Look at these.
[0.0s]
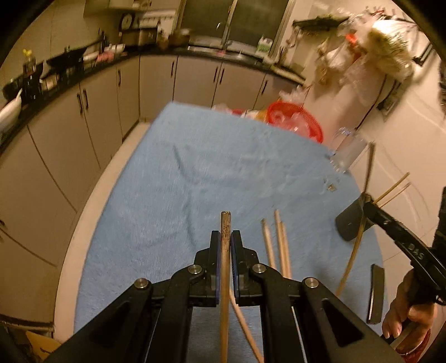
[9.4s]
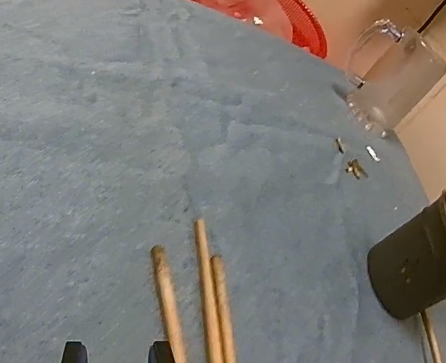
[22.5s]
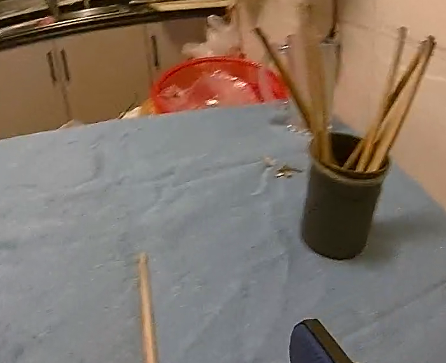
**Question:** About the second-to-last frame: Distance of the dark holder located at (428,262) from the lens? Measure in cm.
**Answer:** 27.8 cm

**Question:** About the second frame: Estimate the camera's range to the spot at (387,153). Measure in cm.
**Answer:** 50.9 cm

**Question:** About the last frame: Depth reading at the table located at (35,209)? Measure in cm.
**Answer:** 42.8 cm

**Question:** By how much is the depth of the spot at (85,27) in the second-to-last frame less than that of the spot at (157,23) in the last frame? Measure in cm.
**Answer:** 110.4 cm

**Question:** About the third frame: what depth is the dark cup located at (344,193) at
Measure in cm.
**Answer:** 33.0 cm

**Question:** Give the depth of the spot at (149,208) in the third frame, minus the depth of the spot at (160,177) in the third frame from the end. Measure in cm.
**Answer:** 13.1 cm

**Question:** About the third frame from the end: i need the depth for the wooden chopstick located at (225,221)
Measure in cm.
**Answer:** 12.6 cm

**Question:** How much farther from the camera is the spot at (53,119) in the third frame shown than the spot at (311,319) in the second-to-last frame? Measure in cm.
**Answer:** 125.1 cm

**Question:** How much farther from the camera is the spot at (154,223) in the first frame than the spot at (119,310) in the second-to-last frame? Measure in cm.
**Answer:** 6.3 cm

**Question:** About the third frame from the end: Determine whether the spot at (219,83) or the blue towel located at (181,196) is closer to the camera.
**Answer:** The blue towel located at (181,196)

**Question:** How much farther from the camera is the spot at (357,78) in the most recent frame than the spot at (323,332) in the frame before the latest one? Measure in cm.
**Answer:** 50.7 cm

